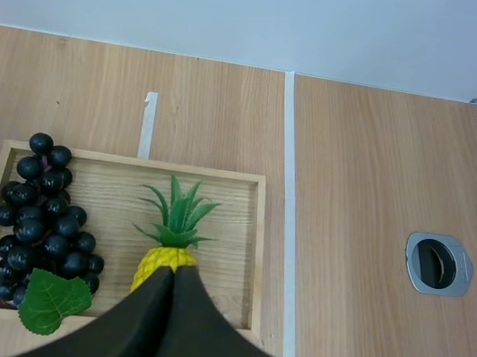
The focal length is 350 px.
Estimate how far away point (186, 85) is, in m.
0.41
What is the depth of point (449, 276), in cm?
38.8
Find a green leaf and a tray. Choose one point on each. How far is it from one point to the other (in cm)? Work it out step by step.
Green leaf: at (54, 298), depth ≈ 27.7 cm
Tray: at (105, 186), depth ≈ 35.1 cm
Offset in the image plane ≈ 9.2 cm
Depth offset = 35.1 - 27.7 = 7.4 cm
Straight-line distance = sqrt(offset in the image plane^2 + depth offset^2) = sqrt(9.2^2 + 7.4^2) = 11.8 cm
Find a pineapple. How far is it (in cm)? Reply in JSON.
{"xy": [177, 231], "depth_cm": 29.8}
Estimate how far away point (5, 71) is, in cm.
38.3
